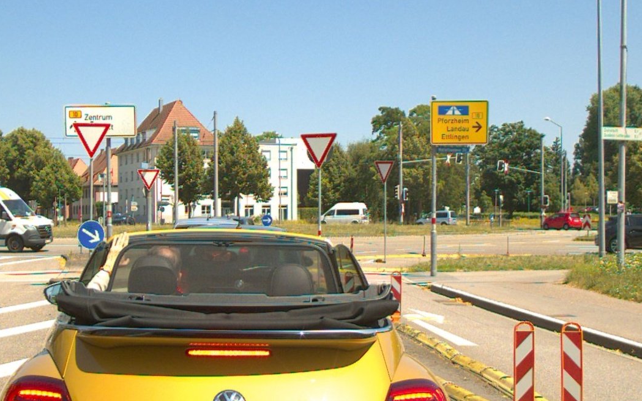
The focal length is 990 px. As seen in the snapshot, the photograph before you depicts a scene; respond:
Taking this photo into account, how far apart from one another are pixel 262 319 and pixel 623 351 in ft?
30.7

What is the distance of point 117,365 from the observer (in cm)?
338

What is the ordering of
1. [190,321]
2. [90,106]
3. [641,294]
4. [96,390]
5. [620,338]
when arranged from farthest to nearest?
[90,106]
[641,294]
[620,338]
[190,321]
[96,390]

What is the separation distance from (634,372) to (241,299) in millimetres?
7113

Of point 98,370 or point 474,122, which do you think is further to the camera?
point 474,122

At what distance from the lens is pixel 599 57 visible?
33927 mm

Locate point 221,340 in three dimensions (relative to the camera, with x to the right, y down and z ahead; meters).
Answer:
(-0.34, 0.45, 3.32)

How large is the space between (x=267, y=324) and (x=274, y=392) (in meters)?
0.31

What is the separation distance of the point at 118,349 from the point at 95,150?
59.4ft

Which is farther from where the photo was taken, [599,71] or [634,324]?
[599,71]

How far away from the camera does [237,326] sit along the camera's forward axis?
11.7ft

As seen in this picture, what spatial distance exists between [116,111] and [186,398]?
2256 centimetres

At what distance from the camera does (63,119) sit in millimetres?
24410

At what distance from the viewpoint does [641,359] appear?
11453 millimetres

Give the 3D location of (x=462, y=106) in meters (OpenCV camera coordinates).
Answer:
(3.65, -2.35, 26.23)

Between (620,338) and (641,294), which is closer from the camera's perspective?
(620,338)

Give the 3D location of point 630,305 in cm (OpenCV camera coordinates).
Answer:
(493, 161, 1636)

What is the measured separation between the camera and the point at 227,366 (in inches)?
133

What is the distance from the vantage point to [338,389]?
3398 mm

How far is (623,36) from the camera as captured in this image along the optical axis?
21.6 meters

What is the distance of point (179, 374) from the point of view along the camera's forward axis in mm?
3365

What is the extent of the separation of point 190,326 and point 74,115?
22.2 m

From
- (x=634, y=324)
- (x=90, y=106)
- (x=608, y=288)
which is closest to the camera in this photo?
(x=634, y=324)
